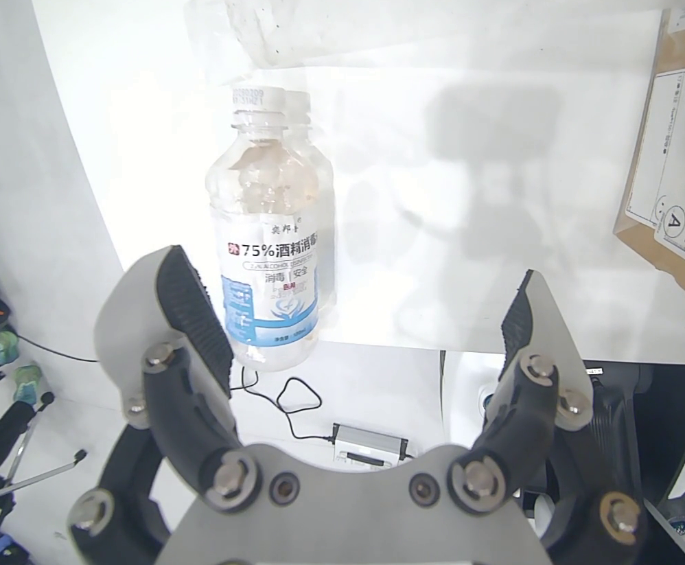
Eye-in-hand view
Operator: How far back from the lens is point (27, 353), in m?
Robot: 1.610
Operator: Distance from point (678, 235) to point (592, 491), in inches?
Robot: 5.2
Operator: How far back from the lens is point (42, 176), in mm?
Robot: 1052
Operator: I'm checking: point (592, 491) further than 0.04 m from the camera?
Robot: yes
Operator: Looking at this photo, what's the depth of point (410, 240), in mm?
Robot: 227
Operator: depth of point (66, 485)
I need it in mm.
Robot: 2248
